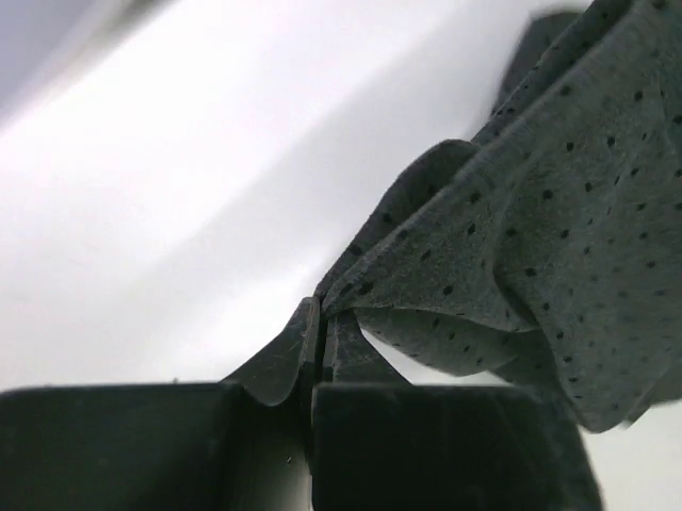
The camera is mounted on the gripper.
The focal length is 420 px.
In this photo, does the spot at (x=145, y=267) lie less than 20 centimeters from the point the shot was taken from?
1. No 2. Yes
1
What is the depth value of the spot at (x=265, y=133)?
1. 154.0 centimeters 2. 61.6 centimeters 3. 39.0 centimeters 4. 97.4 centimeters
3
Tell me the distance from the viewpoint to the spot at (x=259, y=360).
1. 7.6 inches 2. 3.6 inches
2
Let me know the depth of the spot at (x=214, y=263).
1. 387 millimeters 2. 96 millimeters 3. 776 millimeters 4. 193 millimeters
1
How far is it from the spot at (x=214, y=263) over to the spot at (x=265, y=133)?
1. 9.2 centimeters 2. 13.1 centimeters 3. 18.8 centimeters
2
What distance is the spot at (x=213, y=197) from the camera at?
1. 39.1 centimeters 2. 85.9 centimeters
1
